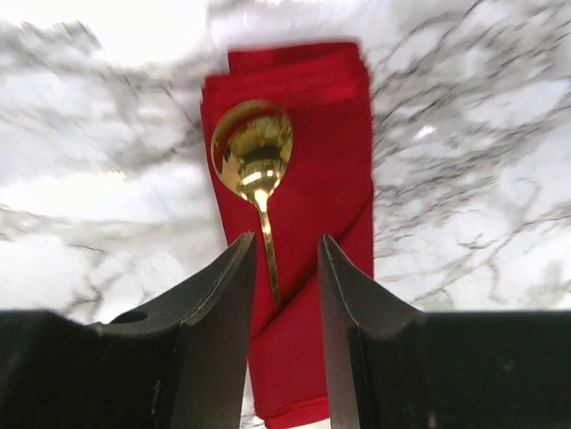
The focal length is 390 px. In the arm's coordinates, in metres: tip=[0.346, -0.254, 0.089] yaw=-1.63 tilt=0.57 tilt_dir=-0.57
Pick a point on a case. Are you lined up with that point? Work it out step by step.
Case: at (322, 190)
Spot straight below the gripper: (259, 198)
Offset right in the image ≈ 0.034 m
Offset up in the image ≈ -0.001 m
Image right, in the arm's axes = (cos(yaw), sin(yaw)) = (cos(-1.63), sin(-1.63)) = (-0.059, -0.998)
Image up, in the arm's axes = (-sin(yaw), cos(yaw)) = (0.998, -0.059)
Move = offset right × image right + offset up × image up = 0.034 × (-0.059, -0.998) + (-0.001) × (0.998, -0.059) = (-0.003, -0.034) m
Goal = tip + move = (0.346, -0.254) + (-0.003, -0.034) = (0.343, -0.288) m
Length of the move = √((-0.003)² + (-0.034)²) = 0.034 m
Lined up (within 0.02 m)? 0.034 ≥ 0.02, so no
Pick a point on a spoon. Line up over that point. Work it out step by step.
Spoon: at (252, 145)
Spot straight below the gripper: (259, 198)
Offset right in the image ≈ -0.004 m
Offset up in the image ≈ 0.029 m
Image right, in the arm's axes = (cos(yaw), sin(yaw)) = (cos(-1.63), sin(-1.63)) = (-0.059, -0.998)
Image up, in the arm's axes = (-sin(yaw), cos(yaw)) = (0.998, -0.059)
Move = offset right × image right + offset up × image up = -0.004 × (-0.059, -0.998) + 0.029 × (0.998, -0.059) = (0.029, 0.002) m
Goal = tip + move = (0.346, -0.254) + (0.029, 0.002) = (0.375, -0.252) m
Length of the move = √(0.029² + 0.002²) = 0.029 m
Lined up to begin with (within 0.02 m)? 0.029 ≥ 0.02, so no
